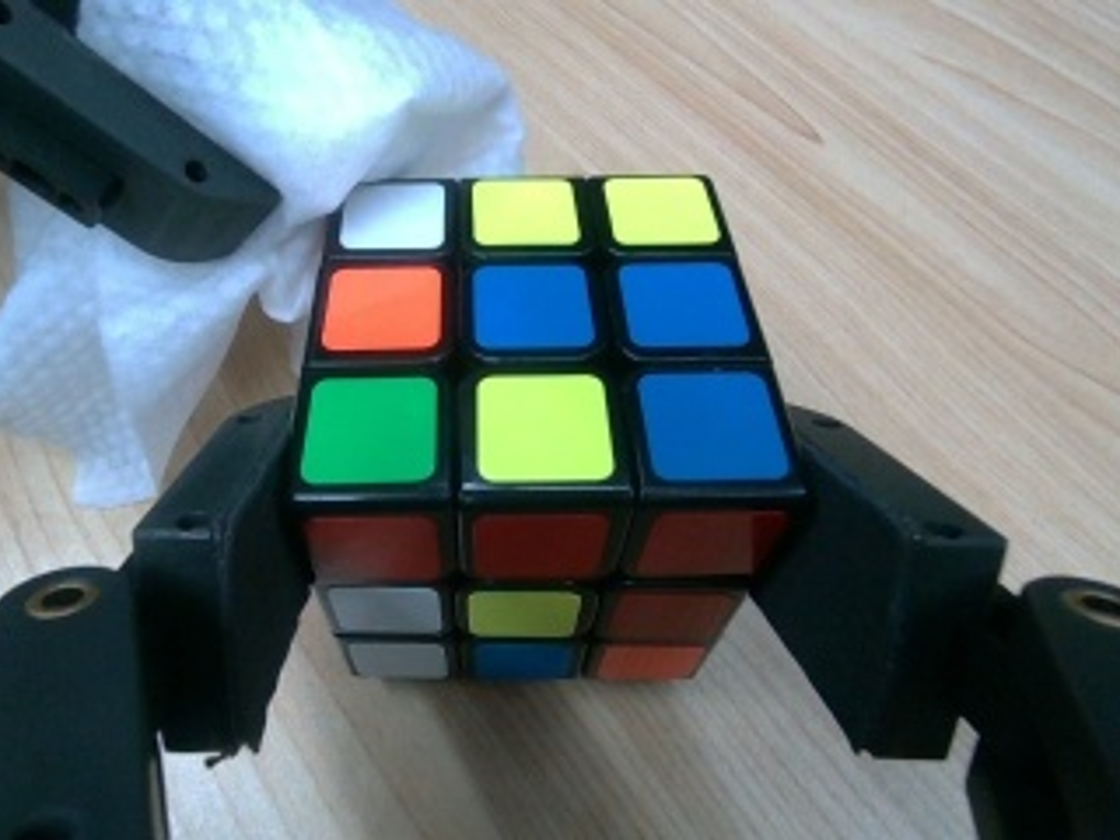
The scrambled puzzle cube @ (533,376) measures 1.9 in across.
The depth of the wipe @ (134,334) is 4.5 in.
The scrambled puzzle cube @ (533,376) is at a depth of 3.0 in.
